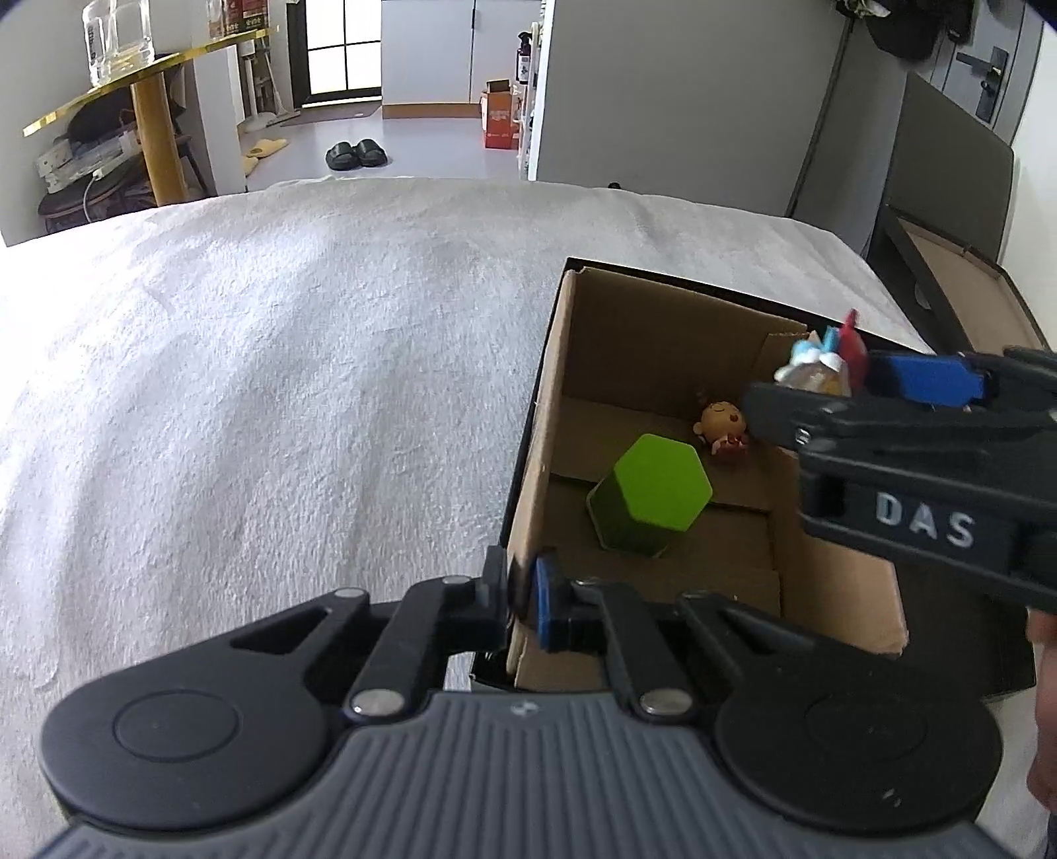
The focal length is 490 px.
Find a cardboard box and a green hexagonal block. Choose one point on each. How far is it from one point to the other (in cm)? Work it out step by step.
Cardboard box: at (633, 350), depth ~ 27.0 cm
Green hexagonal block: at (655, 490), depth ~ 21.4 cm
Difference across the image ~ 7.3 cm
Depth difference = 27.0 - 21.4 = 5.6 cm
Total distance = sqrt(difference across the image**2 + depth difference**2) = sqrt(7.3**2 + 5.6**2) = 9.2 cm
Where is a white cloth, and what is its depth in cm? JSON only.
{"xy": [265, 401], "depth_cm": 29.9}
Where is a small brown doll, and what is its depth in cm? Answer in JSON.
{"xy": [721, 427], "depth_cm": 26.9}
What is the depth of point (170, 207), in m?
0.519
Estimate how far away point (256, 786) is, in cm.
3.9
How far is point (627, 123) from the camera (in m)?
1.217
